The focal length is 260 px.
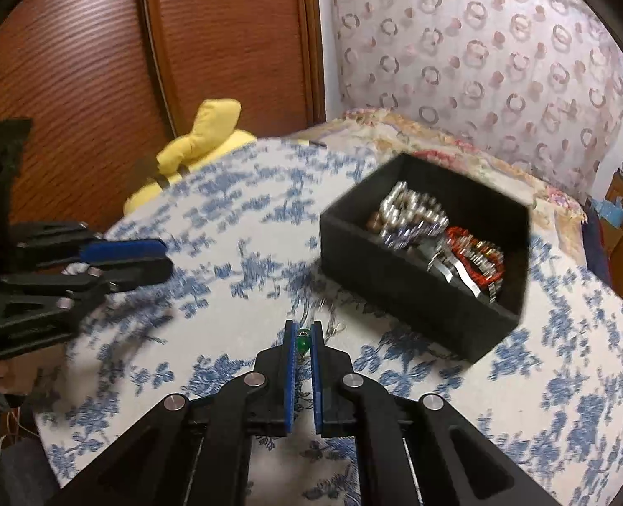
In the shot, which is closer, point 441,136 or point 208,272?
point 208,272

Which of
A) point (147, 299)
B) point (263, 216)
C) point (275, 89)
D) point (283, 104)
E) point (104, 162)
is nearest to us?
point (147, 299)

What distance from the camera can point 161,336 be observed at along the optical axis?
6.23 inches

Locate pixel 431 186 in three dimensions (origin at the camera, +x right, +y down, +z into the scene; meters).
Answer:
(0.109, -0.062, 0.212)

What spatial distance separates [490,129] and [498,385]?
1966 mm

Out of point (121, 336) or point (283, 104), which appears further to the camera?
point (283, 104)

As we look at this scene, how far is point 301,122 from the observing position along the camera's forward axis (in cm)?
115.7

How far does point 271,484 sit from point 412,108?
7.041ft

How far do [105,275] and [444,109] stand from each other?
2.072 metres

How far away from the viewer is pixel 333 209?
155 millimetres

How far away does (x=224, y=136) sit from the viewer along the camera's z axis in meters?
0.548

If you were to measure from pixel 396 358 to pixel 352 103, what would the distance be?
7.382 ft

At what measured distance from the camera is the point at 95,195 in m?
0.551

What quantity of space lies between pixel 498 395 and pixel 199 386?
0.633ft

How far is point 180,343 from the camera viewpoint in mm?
155

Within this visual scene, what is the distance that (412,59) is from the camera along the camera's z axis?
137.1 cm

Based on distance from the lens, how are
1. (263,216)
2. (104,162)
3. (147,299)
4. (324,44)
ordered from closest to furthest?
(147,299) → (263,216) → (104,162) → (324,44)

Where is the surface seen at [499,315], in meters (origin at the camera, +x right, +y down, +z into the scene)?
(0.092, 0.029, 0.098)

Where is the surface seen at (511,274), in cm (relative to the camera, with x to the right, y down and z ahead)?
(14.4, 1.3, 14.4)

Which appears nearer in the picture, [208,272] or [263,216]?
[208,272]

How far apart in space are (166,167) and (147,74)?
1.325 feet

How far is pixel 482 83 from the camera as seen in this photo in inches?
46.35

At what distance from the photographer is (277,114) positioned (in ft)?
3.305
